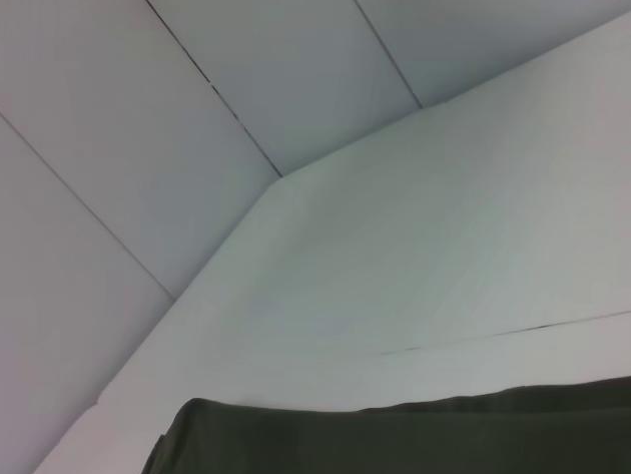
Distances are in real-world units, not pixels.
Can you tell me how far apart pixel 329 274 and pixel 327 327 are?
11.8 cm

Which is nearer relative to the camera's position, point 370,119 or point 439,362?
point 439,362

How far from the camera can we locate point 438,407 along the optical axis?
0.43 m

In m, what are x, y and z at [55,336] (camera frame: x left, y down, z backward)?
(0.392, 0.150, -0.929)

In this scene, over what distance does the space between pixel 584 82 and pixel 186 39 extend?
744mm

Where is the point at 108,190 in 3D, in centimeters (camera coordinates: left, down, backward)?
(34.9, -7.8, -103.6)

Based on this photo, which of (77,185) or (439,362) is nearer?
(439,362)

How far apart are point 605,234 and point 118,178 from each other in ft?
2.67

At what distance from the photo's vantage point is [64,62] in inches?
40.03

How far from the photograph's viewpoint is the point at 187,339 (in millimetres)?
883

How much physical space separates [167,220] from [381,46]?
0.48 meters

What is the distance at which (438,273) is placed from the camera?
0.59 m

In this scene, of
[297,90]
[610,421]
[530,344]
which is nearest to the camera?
[610,421]

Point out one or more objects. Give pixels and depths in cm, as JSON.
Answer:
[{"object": "shirt", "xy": [397, 438], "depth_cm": 43.2}, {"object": "panelled wall", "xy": [147, 197], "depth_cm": 108.6}]

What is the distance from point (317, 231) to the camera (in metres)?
0.90

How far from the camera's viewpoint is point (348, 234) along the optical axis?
80.9 centimetres

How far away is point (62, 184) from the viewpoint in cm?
98.2

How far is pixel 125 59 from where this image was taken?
110.0 cm
